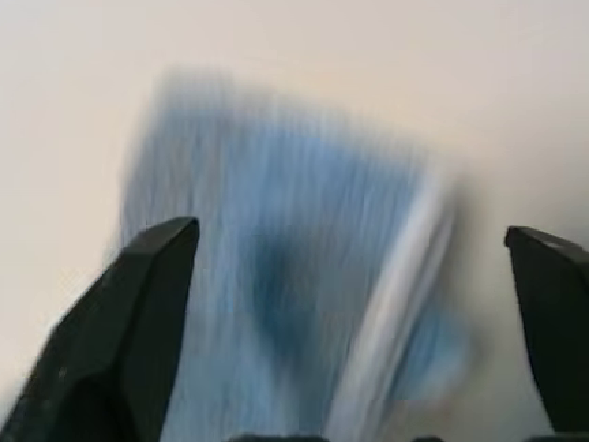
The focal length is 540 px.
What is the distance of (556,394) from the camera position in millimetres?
98

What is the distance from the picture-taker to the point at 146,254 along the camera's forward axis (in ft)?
0.33

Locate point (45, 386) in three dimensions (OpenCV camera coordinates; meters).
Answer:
(-0.033, 0.022, 0.073)

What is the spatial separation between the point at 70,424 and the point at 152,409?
0.072ft

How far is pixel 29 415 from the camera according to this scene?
0.225 ft

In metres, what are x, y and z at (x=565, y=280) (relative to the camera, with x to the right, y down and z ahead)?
(0.050, 0.011, 0.098)

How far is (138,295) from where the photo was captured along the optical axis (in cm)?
9.0

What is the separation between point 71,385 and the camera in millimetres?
72

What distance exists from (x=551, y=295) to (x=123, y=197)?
0.603ft

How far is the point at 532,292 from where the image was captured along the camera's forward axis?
0.11 metres

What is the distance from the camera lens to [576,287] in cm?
9.4

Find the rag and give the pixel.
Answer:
[295,287]

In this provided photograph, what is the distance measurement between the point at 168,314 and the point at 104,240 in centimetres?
14.1

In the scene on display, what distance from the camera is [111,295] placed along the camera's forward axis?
89 millimetres
